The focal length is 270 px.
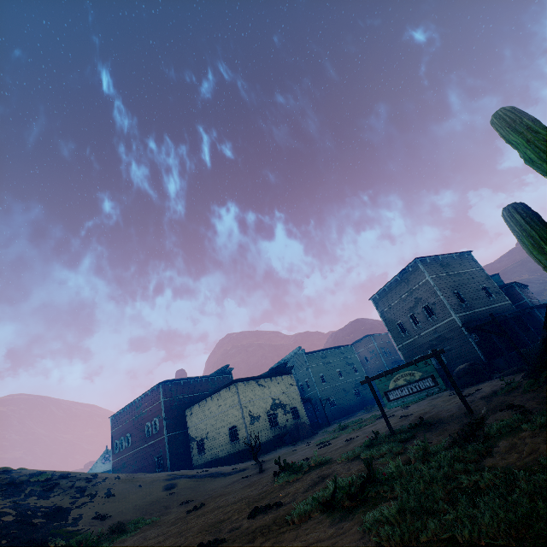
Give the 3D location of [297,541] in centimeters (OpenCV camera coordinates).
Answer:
(38, 431, 440)

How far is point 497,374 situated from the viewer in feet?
64.1

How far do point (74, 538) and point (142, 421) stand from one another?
94.0 feet

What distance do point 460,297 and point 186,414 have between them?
33.0 m

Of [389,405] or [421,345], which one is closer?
[389,405]

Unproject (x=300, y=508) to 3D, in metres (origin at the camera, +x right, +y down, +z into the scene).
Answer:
(0.52, 4.52, 5.25)

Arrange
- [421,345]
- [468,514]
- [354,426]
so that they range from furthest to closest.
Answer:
[421,345]
[354,426]
[468,514]

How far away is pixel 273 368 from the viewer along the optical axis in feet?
125

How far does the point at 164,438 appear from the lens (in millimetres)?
32344

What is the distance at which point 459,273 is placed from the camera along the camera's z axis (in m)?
26.9

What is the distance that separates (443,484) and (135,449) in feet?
142

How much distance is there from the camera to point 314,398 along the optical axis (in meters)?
46.5

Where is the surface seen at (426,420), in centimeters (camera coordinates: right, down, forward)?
(605, 585, 1085)

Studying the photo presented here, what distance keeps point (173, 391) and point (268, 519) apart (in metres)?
34.0

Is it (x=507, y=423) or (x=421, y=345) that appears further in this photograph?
(x=421, y=345)

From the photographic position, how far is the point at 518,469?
12.9 feet

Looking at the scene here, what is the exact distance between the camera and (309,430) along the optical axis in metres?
28.0

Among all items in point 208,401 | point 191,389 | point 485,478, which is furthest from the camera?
point 191,389

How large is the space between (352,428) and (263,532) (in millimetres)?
15610

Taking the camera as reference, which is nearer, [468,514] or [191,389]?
[468,514]

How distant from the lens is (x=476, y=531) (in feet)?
9.41

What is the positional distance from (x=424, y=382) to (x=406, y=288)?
19630 millimetres

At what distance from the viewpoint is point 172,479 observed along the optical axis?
17.9 m
